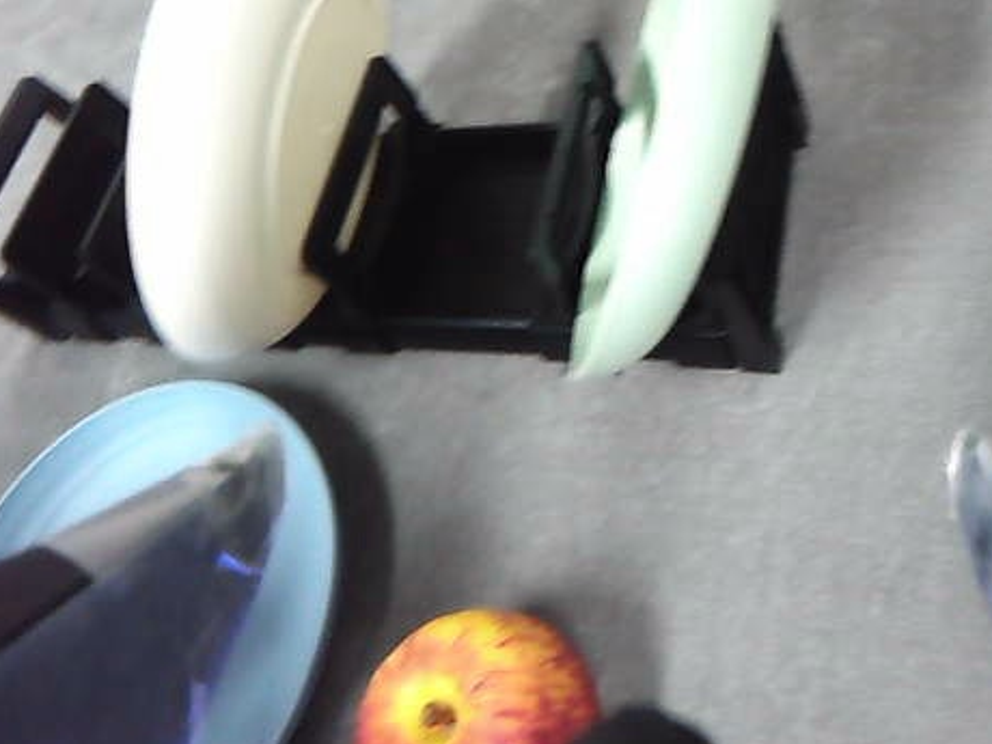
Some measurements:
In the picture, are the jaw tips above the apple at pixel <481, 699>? Yes.
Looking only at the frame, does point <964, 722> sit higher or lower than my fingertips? In the frame, point <964, 722> appears lower than the fingertips.
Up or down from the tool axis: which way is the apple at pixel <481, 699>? In gripper coordinates, pointing straight at the apple at pixel <481, 699> requires the gripper to move down.
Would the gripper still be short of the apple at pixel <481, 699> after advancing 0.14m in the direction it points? no
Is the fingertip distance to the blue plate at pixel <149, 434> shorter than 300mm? no
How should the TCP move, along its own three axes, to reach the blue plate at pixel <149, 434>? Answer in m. It's 0.215m to the left, 0.158m down and 0.272m forward in the gripper's frame.
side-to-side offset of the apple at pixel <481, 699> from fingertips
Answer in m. Just about 0.041m to the left.
